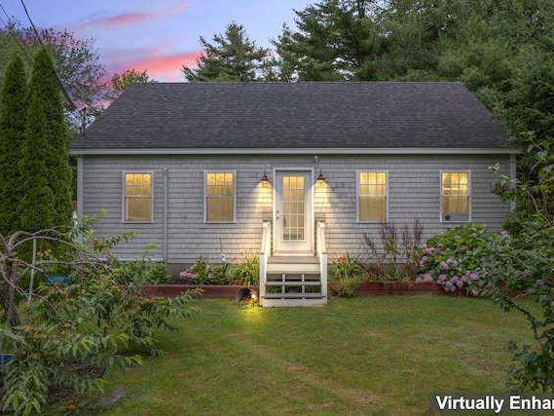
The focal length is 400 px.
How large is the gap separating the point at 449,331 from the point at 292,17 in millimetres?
24135

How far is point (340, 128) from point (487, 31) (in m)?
13.6

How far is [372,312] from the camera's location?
696 cm

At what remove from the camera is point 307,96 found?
11875mm

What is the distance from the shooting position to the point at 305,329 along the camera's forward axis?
602cm

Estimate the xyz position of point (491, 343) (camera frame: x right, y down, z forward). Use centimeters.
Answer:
(285, 180, 529)

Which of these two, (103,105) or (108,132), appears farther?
(103,105)

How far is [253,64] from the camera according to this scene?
30261 mm

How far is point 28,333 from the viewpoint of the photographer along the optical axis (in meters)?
3.29

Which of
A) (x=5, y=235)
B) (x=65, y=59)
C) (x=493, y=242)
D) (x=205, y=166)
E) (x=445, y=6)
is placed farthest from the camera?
(x=65, y=59)

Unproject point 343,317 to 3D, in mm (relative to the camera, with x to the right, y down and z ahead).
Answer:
(1104, 1813, 6682)

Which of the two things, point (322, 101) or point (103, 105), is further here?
point (103, 105)

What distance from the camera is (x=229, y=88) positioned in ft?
41.0

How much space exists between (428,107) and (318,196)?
4.32m

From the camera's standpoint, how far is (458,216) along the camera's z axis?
9572 mm

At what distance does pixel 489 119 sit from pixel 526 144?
1971 mm

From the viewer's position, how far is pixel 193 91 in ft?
40.7

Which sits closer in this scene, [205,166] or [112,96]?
[205,166]

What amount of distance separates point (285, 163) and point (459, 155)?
416 centimetres

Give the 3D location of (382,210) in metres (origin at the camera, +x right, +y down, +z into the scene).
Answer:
(2.53, 0.07, 9.64)

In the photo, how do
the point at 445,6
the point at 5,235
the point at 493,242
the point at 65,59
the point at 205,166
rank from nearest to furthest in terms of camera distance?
the point at 493,242 → the point at 5,235 → the point at 205,166 → the point at 445,6 → the point at 65,59

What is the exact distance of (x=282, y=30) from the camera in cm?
2624

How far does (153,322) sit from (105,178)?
6.01m
